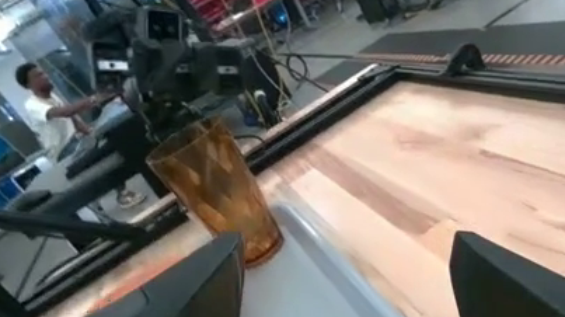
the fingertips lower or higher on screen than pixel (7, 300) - Higher.
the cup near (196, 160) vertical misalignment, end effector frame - 0.086m down.
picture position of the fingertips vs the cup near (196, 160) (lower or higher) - Lower.
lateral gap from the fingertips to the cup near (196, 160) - 0.115m to the left.
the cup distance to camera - 0.444m.
